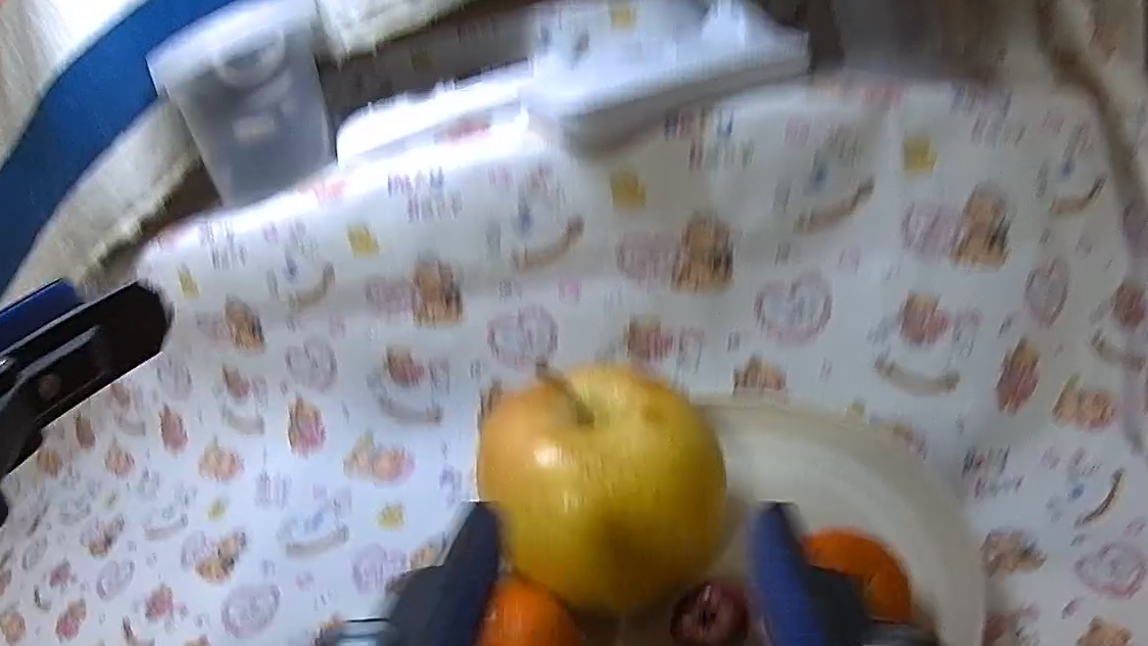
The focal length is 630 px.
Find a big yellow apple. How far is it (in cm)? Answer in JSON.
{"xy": [598, 465], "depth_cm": 19.0}
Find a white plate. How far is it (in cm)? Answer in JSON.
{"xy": [847, 474], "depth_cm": 24.7}
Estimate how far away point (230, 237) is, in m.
0.29
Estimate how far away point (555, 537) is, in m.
0.19
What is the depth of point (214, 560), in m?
0.28
